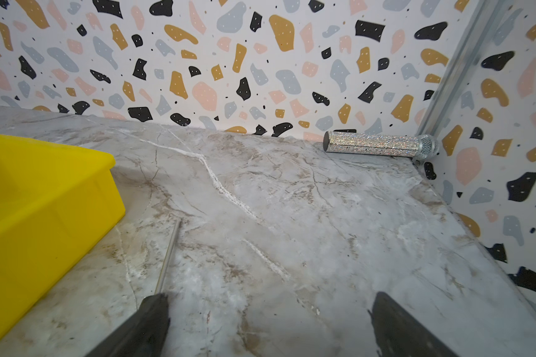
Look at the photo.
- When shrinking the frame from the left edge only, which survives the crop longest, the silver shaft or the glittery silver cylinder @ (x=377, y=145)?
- The glittery silver cylinder
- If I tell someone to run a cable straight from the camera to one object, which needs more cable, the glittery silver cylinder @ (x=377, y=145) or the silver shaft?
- The glittery silver cylinder
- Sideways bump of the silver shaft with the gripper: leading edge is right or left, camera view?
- Left
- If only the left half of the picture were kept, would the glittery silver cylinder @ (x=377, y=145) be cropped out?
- Yes
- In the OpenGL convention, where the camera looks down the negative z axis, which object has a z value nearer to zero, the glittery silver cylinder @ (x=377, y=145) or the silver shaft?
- The silver shaft
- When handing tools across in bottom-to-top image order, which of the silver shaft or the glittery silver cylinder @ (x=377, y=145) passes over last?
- The glittery silver cylinder
